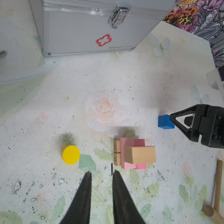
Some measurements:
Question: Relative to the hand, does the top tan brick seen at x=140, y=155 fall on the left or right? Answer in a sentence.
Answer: To center on the top tan brick seen at x=140, y=155, the arm must translate right.

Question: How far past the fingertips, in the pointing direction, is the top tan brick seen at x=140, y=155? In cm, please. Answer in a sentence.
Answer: Counting only the direction the gripper points, the top tan brick seen at x=140, y=155 is ahead of the jaw tips by 11.8 cm.

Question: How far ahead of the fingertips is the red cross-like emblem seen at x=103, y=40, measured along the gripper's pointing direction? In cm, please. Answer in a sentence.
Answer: Counting only the direction the gripper points, the red cross-like emblem seen at x=103, y=40 is ahead of the jaw tips by 25.2 cm.

